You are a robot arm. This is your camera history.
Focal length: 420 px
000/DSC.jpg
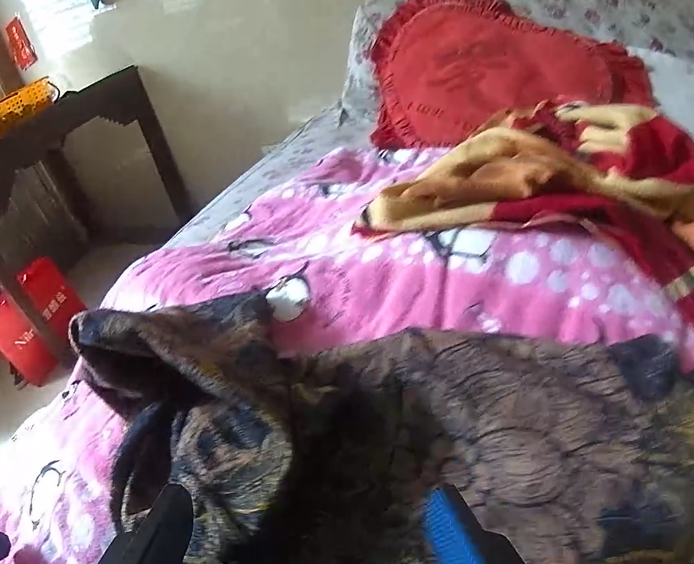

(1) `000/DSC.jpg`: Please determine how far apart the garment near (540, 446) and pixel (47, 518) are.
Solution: Measured point to point, the garment near (540, 446) and pixel (47, 518) are 27.1 cm apart.
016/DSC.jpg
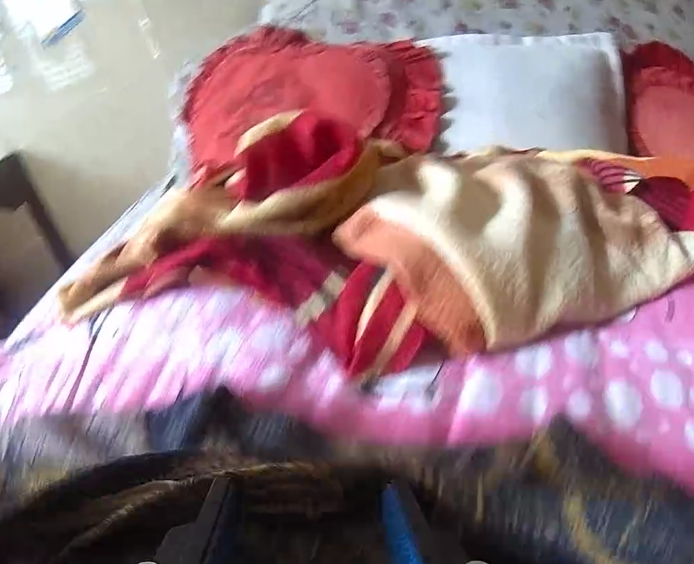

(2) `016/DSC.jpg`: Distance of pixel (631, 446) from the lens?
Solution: Measured from the camera, pixel (631, 446) is 12.1 cm away.
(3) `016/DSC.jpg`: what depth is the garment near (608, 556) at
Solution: From where the picture was taken, the garment near (608, 556) is about 7.9 cm away.
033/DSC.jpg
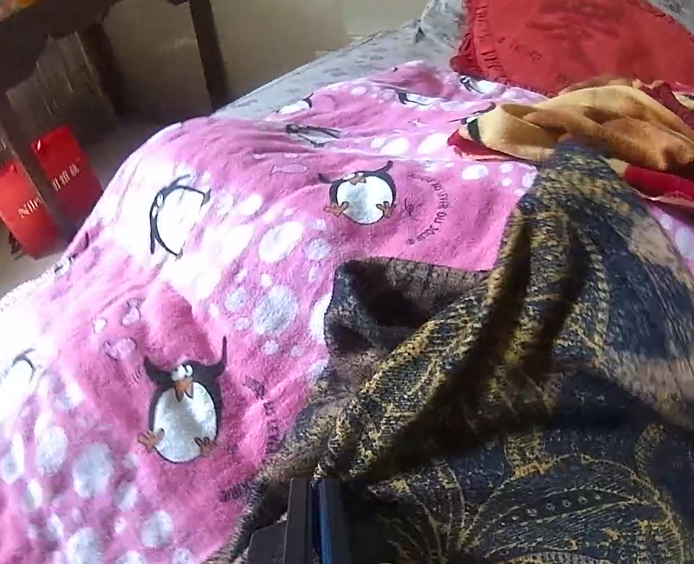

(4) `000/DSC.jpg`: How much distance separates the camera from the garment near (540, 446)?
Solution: Along the camera's viewing axis, the garment near (540, 446) is 14.4 cm out.
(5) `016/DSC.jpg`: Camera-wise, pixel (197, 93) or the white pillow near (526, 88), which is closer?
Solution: Depth-wise, of pixel (197, 93) and the white pillow near (526, 88), the nearer is the white pillow near (526, 88).
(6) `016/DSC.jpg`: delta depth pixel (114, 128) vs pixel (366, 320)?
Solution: The front-to-back separation from pixel (366, 320) back to pixel (114, 128) is 96.9 cm.
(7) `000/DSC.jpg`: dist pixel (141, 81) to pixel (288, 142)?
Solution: The straight-line distance between pixel (141, 81) and pixel (288, 142) is 100.4 cm.
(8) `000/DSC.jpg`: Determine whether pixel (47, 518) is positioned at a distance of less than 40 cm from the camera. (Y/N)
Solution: Y
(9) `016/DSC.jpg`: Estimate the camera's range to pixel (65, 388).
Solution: In camera coordinates, pixel (65, 388) has a depth of 22.0 cm.
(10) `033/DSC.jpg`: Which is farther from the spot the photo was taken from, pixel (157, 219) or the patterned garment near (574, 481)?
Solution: Ranking pixel (157, 219) and the patterned garment near (574, 481) by depth, the farther comes out as pixel (157, 219).
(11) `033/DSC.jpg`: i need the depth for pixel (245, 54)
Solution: The camera sees pixel (245, 54) at a depth of 136.5 cm.
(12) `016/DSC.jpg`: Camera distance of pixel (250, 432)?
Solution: The z-distance from the camera to pixel (250, 432) is 14.6 cm.
